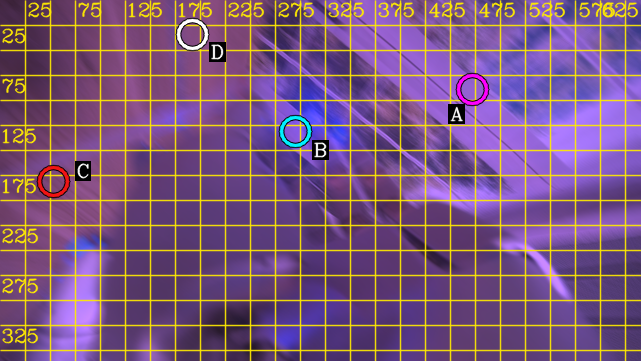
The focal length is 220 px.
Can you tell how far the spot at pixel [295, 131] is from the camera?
733 millimetres
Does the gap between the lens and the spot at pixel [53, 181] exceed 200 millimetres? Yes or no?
yes
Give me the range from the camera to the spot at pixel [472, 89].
435 millimetres
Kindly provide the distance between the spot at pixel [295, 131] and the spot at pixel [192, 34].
405 millimetres
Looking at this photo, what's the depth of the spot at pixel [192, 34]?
352 millimetres
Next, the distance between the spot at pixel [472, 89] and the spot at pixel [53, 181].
683 millimetres
